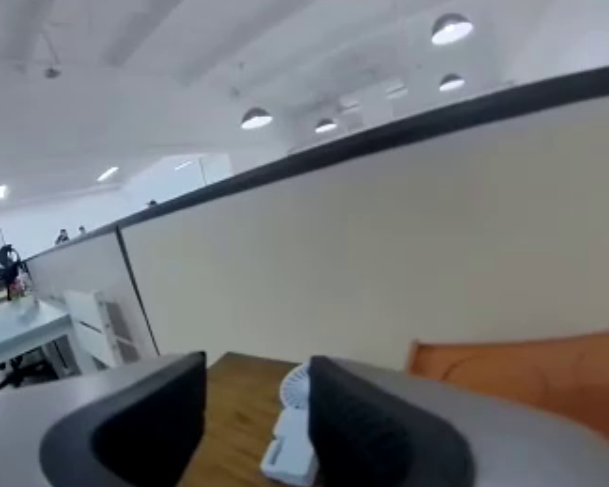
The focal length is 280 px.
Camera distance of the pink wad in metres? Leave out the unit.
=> Not in this picture
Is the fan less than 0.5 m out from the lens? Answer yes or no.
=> Yes
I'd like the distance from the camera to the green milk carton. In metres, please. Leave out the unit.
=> Not in frame
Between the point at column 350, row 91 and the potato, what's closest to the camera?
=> Not in frame
